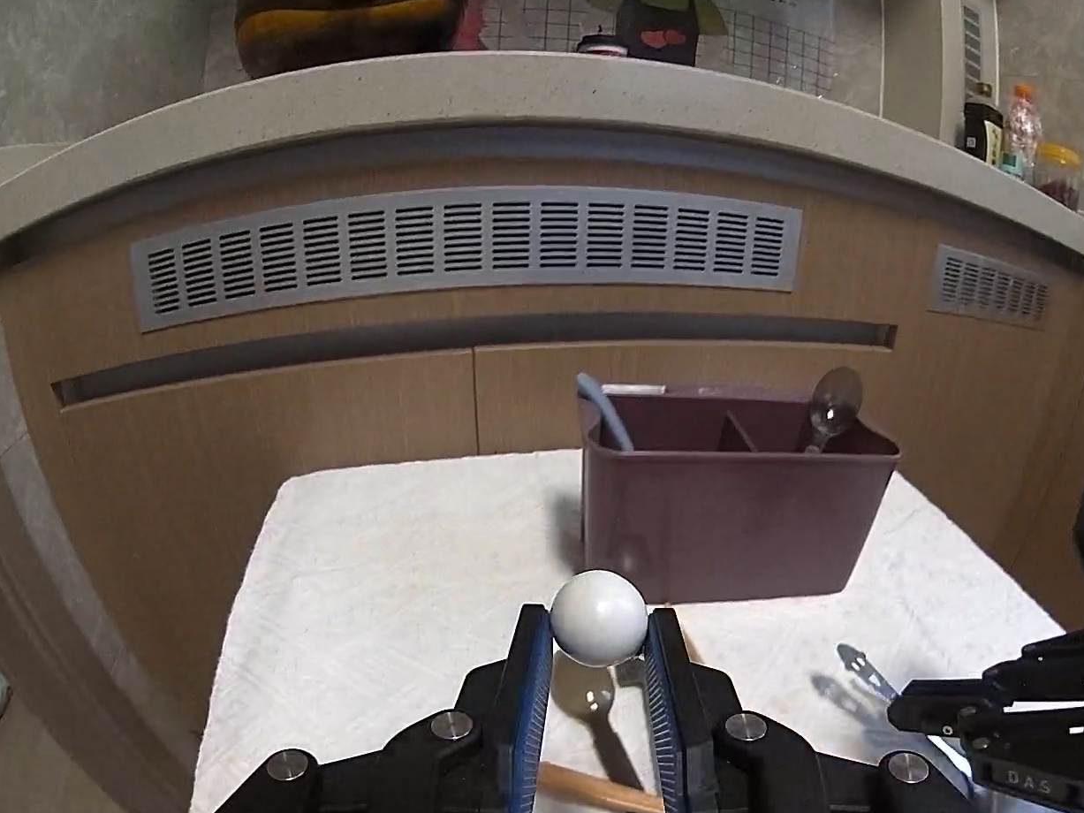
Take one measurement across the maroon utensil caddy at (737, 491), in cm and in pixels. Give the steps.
Physical span ≈ 13.2 cm
Opposite edges: (736, 599), (739, 389)
Apparent span = √((739 − 736)² + (599 − 389)²) = 210 px
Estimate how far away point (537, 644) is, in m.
0.104
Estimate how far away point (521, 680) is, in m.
0.090
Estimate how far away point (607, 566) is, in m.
0.302
